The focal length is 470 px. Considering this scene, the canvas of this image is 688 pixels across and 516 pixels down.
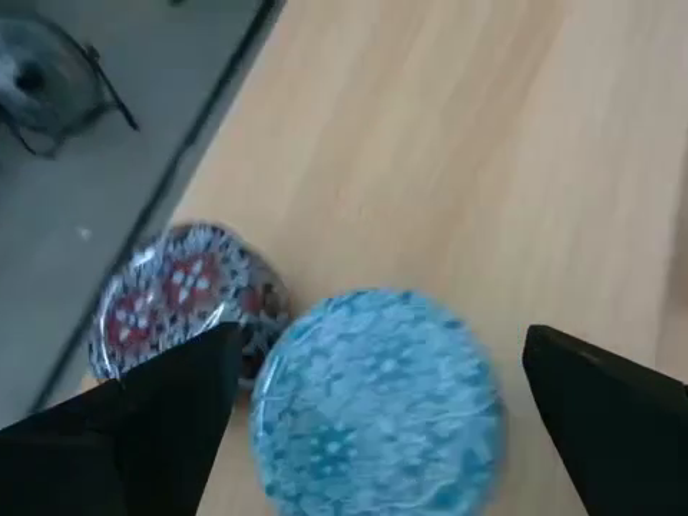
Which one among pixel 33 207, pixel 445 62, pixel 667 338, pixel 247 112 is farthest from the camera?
pixel 33 207

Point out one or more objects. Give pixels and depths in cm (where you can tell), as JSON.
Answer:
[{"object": "purple speckled-top holder", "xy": [184, 293], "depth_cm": 14.8}, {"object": "round blue speckled-top holder", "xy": [377, 402]}]

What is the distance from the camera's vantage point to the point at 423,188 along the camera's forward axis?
0.18m

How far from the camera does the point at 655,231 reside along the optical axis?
144 millimetres

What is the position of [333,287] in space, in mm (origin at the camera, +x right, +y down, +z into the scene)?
(-4, 11, 175)

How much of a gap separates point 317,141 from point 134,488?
171mm

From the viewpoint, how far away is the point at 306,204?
0.647ft

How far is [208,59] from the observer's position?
204.0cm

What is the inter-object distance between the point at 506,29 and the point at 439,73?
0.111ft

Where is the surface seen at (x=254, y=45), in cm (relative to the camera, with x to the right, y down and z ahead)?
(-38.4, -90.9, 197.8)

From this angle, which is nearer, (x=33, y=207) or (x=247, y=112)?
(x=247, y=112)

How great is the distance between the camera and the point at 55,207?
1.95m

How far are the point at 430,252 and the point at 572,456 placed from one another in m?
0.09

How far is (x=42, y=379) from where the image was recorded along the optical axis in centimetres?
155.0

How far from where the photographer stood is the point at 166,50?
85.69 inches

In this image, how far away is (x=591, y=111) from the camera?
0.551 ft

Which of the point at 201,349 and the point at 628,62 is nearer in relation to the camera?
the point at 201,349

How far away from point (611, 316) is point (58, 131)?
2.41 metres
